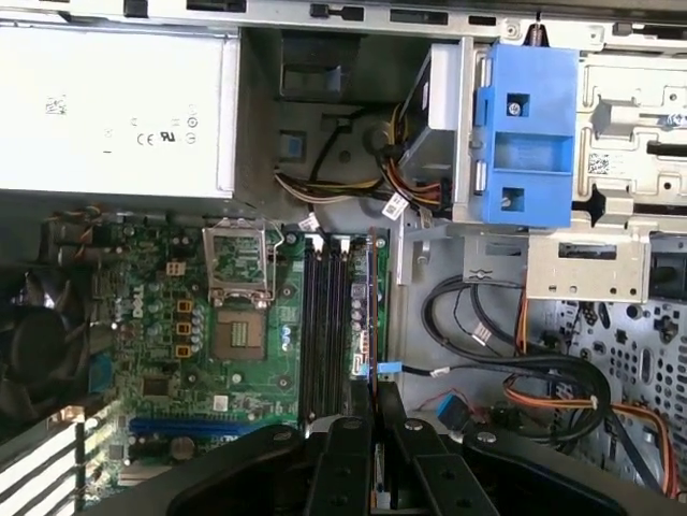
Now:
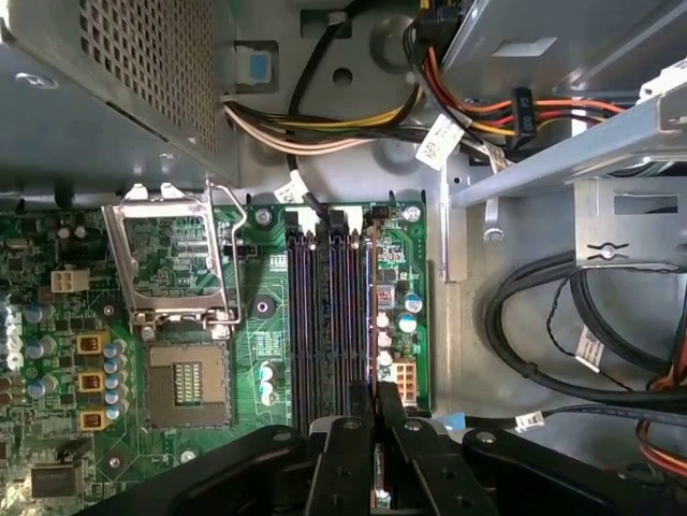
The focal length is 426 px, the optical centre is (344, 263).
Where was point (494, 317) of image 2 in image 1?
[426, 308]
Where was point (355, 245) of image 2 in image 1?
[344, 259]
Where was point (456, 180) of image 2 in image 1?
[408, 224]
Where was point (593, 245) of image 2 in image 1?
[472, 270]
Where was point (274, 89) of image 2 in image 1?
[302, 161]
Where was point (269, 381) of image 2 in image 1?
[288, 335]
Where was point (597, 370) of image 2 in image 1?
[484, 344]
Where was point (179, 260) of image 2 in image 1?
[239, 261]
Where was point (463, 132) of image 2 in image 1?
[408, 202]
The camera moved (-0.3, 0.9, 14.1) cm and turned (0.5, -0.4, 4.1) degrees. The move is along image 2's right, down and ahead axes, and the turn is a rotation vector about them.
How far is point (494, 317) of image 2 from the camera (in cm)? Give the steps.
Match in image 1: (426, 308)
Lens distortion: small
Without the rotation = (426, 308) rotated by (-0.5, 0.4, -4.1) degrees = (432, 306)
Disparity in x = 432 - 494 = -62 px
Pixels from centre = 432 - 344 = 88 px
Depth = (focal length * move right - pixels from centre * move ahead) / disparity = (426 * (-0.3) - 88 * 14.1) / (-62) = (-127.8 - 1240.8) / (-62) = -1368.6 / (-62) = 22.1 cm
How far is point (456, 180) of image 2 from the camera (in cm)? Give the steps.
Match in image 1: (408, 224)
Lens distortion: small
Without the rotation = (408, 224) rotated by (-0.5, 0.4, -4.1) degrees = (408, 223)
Disparity in x = 408 - 456 = -48 px
Pixels from centre = 408 - 344 = 64 px
Depth = (focal length * move right - pixels from centre * move ahead) / disparity = (426 * (-0.3) - 64 * 14.1) / (-48) = (-127.8 - 902.4) / (-48) = -1030.2 / (-48) = 21.5 cm
